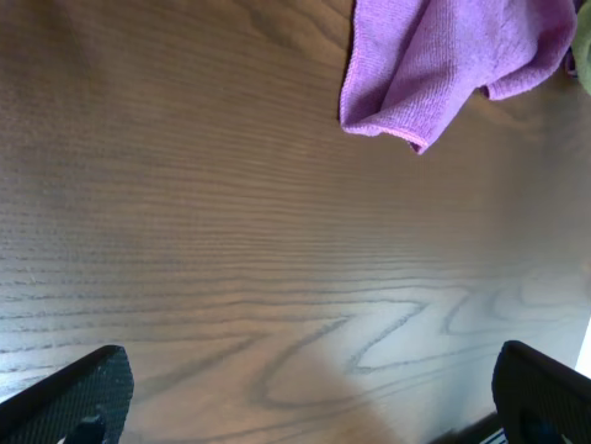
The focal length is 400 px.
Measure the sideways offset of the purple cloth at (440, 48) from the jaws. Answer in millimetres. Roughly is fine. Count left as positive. -94
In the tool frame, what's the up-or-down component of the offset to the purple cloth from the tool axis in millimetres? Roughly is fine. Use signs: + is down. -59
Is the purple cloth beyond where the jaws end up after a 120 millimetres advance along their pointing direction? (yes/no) yes
